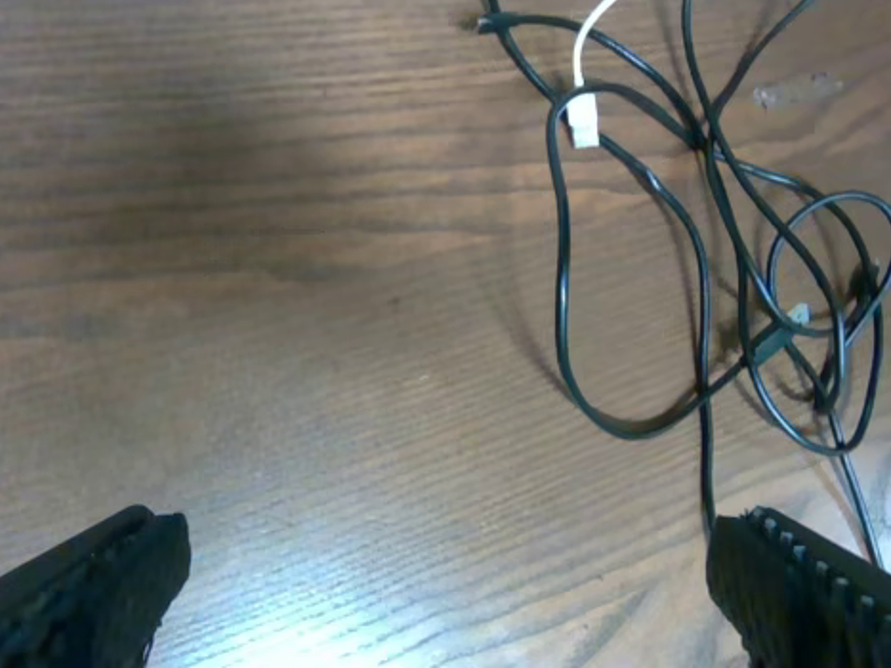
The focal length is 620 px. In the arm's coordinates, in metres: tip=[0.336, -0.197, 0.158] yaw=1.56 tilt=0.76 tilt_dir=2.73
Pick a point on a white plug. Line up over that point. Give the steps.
White plug: pixel (582, 107)
Spot straight below the gripper: (300, 498)
Gap right in the picture ≈ 0.132 m
Gap up in the picture ≈ 0.199 m
Picture right, in the arm's axes = (cos(yaw), sin(yaw)) = (cos(1.56), sin(1.56)) = (0.011, 1.000)
Picture up, in the arm's axes = (-sin(yaw), cos(yaw)) = (-1.000, 0.011)
Move = gap right · picture right + gap up · picture up = 0.132 · (0.011, 1.000) + 0.199 · (-1.000, 0.011) = (-0.198, 0.134) m
New position = tip + move = (0.336, -0.197) + (-0.198, 0.134) = (0.138, -0.063) m
Distance to move = √((-0.198)² + 0.134²) = 0.239 m
Lined up already (within 0.02 m)? 0.239 ≥ 0.02, so no
